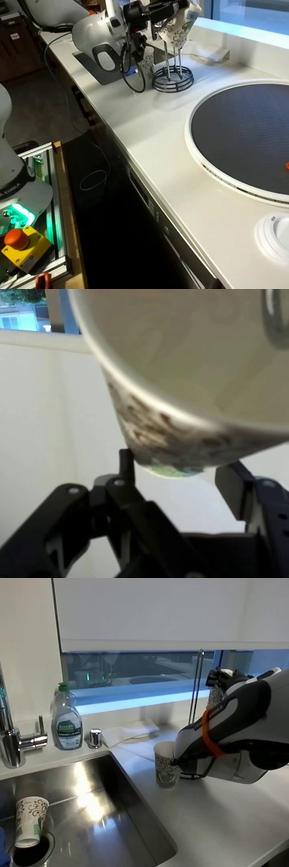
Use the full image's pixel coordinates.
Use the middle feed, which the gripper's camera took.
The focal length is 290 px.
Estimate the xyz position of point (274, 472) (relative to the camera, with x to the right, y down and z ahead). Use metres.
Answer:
(0.241, 0.072, 0.569)

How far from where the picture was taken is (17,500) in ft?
3.610

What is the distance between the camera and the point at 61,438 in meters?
0.820

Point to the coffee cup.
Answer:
(191, 362)

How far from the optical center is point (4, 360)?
2.659ft

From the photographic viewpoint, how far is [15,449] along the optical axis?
3.153 ft

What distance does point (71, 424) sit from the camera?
776 millimetres

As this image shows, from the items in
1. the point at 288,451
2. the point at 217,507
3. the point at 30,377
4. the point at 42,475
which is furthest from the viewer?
the point at 42,475

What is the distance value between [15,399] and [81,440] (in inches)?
10.13

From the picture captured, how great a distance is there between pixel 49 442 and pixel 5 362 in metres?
0.259

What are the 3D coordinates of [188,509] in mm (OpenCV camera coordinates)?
(102, 179, 704)

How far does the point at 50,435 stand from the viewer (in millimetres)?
841

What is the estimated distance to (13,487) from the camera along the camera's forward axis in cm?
107.1

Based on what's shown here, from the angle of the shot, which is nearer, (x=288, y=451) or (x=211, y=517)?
(x=288, y=451)

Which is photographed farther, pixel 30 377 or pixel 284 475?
pixel 30 377

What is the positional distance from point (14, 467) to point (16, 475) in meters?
0.032

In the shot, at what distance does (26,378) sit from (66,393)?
0.147 m

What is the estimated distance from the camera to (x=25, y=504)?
1.079 m
